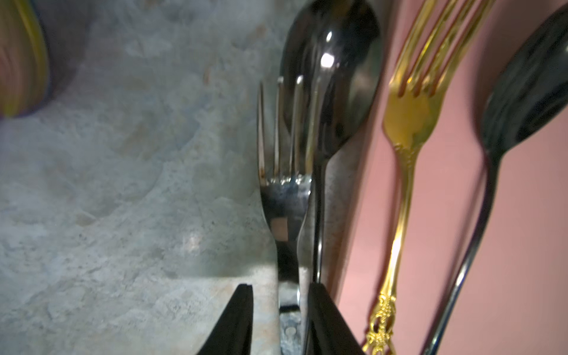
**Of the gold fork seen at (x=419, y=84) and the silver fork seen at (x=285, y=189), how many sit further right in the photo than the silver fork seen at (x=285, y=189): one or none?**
One

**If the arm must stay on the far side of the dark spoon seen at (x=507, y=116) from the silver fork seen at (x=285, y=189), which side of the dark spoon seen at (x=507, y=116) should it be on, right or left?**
Right

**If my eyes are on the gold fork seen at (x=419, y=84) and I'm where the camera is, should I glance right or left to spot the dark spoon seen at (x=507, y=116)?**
Right

